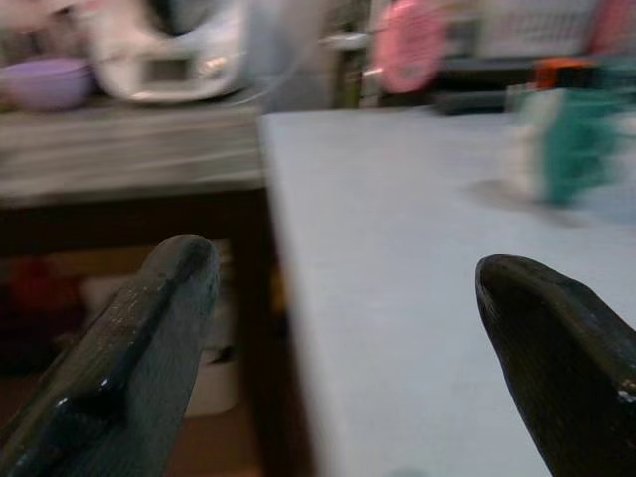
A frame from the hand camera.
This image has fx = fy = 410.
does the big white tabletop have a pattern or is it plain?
It looks plain, with no obvious pattern.
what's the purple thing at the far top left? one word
Bowl
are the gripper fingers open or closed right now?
They're open, with a wide gap between them.
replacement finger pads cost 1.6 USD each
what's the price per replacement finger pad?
1.6 USD each
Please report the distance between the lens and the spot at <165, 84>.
approximately 31.1 in
